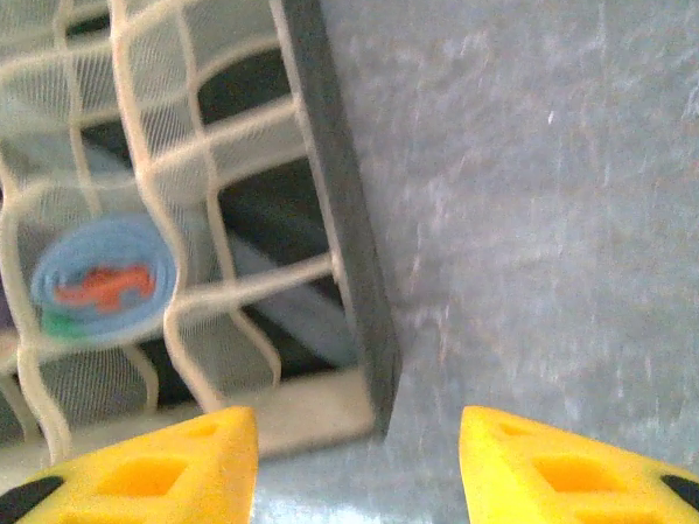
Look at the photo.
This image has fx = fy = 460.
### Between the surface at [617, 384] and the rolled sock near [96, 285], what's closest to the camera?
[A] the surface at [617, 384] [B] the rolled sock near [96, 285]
[B]

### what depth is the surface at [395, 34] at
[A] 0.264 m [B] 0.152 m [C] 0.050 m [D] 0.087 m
[A]

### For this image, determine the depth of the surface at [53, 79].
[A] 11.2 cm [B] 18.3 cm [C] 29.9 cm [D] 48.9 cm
[C]

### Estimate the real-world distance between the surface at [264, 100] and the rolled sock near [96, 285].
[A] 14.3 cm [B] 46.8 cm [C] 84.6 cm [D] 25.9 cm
[A]

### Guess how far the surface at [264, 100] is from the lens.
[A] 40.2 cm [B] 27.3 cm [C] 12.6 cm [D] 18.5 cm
[B]

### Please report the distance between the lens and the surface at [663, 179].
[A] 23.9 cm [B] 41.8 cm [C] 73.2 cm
[A]

